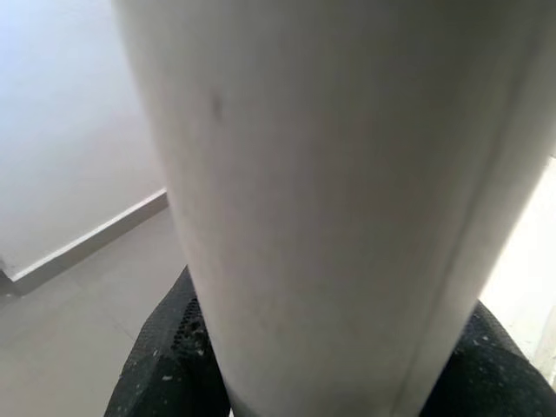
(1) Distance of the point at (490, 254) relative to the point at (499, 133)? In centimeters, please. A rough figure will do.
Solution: 2 centimeters
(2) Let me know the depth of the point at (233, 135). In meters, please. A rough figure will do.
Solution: 0.05 meters
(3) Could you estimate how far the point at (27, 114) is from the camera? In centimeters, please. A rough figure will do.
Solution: 82 centimeters
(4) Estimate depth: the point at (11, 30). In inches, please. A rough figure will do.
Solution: 30 inches
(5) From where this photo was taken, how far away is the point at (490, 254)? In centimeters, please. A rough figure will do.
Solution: 6 centimeters
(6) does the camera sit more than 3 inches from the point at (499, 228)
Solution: Nope
